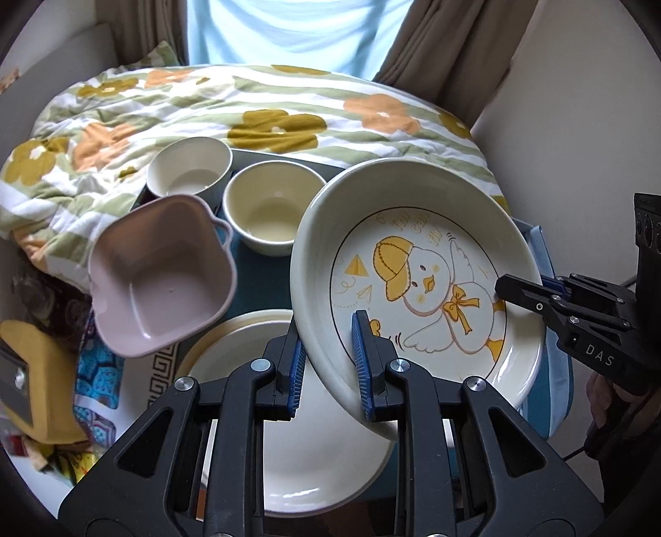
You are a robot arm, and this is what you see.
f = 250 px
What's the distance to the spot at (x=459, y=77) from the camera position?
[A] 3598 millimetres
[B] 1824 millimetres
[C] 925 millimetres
[C]
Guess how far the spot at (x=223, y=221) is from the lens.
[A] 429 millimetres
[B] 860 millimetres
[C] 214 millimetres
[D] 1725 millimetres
[C]
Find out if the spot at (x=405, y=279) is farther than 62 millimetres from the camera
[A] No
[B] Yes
[B]
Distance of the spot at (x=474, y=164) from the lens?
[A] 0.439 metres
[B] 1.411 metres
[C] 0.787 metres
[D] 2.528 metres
[C]
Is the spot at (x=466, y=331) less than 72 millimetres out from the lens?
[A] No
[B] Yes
[A]
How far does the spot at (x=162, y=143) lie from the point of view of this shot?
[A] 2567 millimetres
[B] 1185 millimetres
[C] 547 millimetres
[C]
